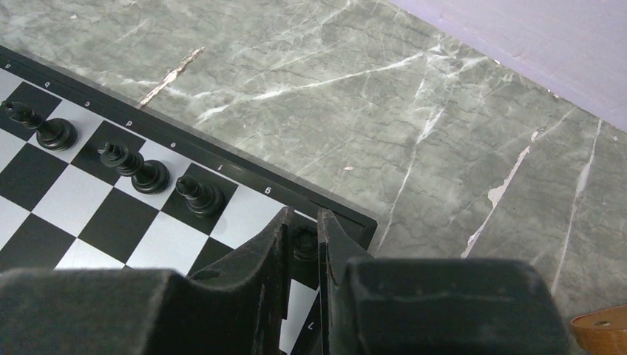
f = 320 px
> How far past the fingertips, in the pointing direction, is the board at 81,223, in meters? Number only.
0.009
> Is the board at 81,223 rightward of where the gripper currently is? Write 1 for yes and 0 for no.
0
